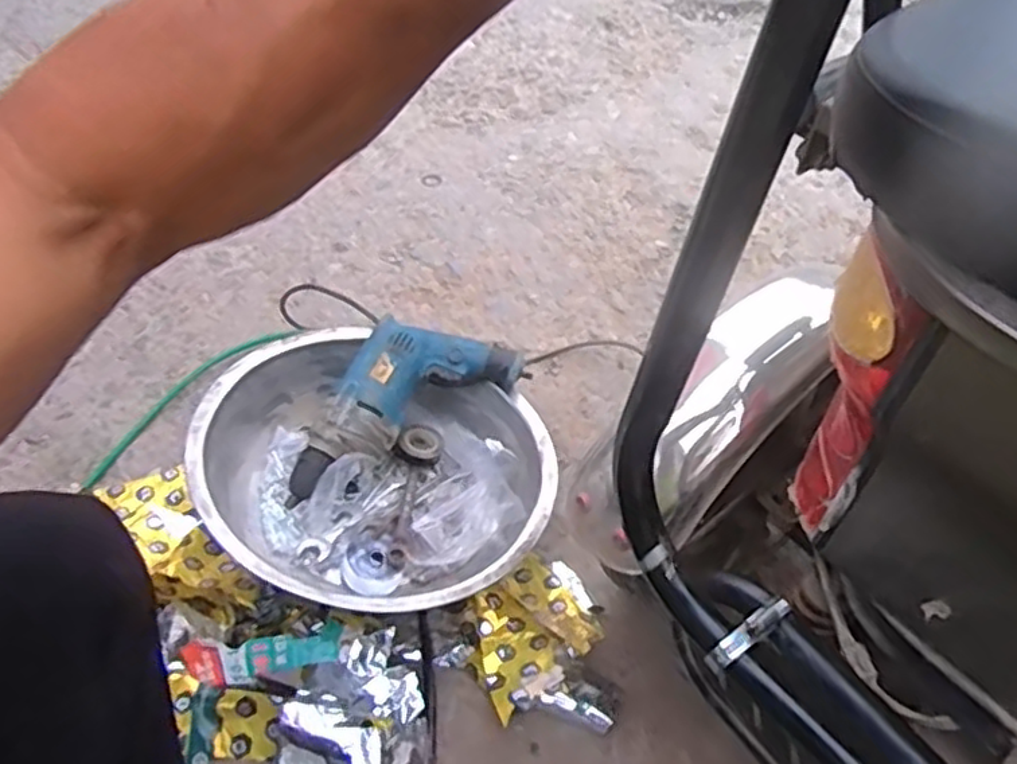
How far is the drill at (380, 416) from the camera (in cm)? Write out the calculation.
Edge pixels: (288, 487), (524, 361)
Actual size: about 31.1 cm
Apparent size = sqrt((524 - 288)^2 + (487 - 361)^2) = 268 px
Focal length: about 800 px
Depth = focal length * actual size / apparent size = 800 * 31.1 / 268 = 92.8 cm
